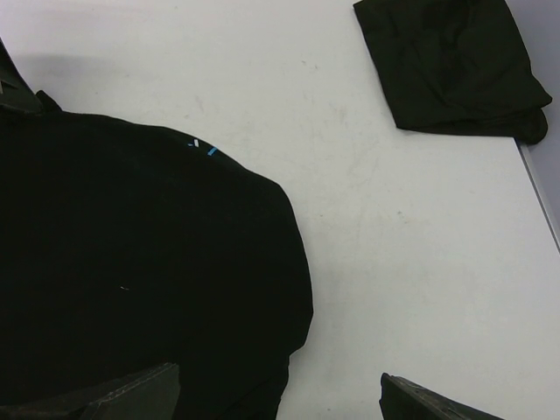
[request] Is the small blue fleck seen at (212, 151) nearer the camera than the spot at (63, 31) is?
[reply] Yes
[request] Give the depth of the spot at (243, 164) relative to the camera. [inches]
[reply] Around 13.6 in.
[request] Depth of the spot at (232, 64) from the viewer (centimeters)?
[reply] Roughly 39.9 cm from the viewpoint.
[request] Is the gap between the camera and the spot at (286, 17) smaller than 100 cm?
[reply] Yes
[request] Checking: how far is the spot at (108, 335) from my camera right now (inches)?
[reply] I'd say 9.5 in.
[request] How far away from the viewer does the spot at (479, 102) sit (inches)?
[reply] The depth is 16.1 in.
